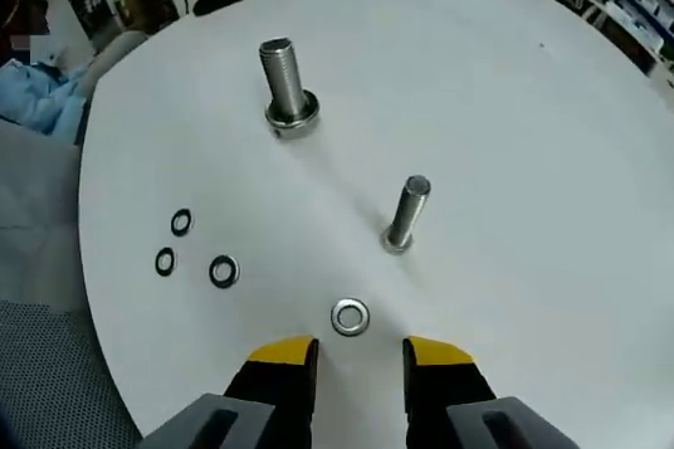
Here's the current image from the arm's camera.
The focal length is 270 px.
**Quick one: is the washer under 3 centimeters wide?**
Yes.

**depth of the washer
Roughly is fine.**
I'd say 13 centimeters.

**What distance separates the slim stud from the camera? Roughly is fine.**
Somewhere near 10 centimeters.

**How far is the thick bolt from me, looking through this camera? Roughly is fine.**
14 centimeters, roughly.

